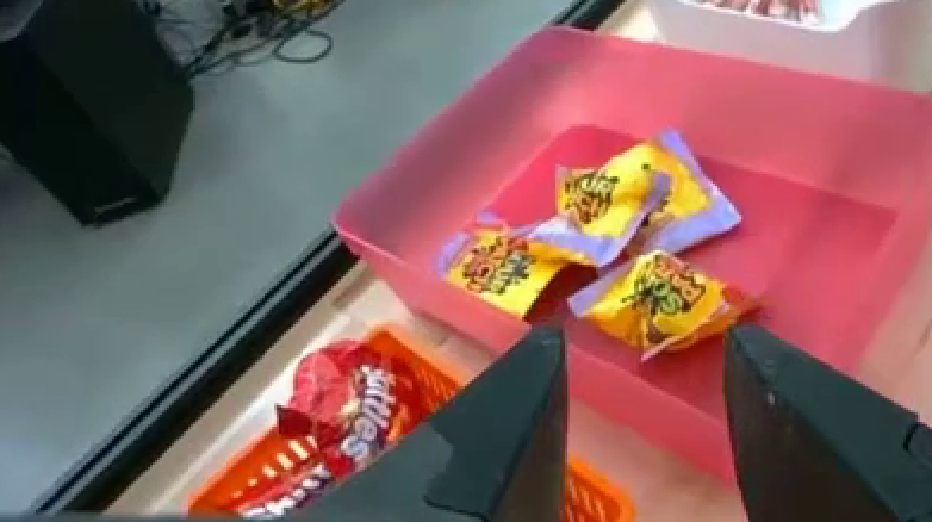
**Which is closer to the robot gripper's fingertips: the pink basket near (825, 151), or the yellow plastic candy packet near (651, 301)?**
the yellow plastic candy packet

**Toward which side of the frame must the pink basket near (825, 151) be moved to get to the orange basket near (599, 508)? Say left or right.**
left

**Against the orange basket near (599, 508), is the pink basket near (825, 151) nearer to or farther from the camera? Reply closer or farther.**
farther

